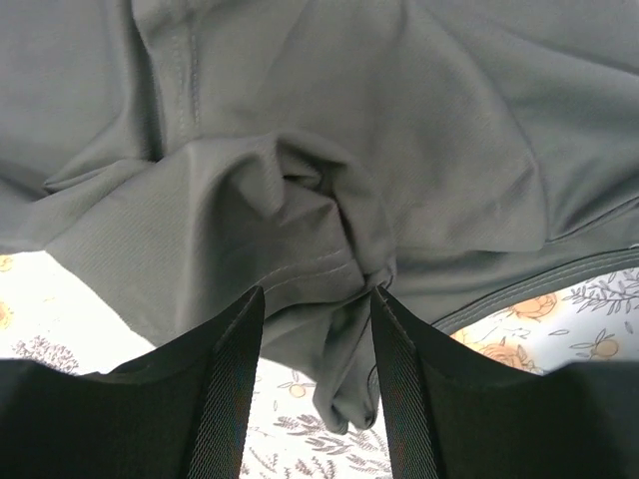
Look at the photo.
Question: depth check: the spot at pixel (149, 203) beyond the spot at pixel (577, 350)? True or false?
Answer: False.

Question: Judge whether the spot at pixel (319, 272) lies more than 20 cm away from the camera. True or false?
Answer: False.

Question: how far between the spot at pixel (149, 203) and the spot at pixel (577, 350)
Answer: 21.1 cm.

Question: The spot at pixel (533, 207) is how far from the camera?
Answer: 16.9 cm.

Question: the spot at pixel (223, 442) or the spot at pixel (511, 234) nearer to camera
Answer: The spot at pixel (223, 442).

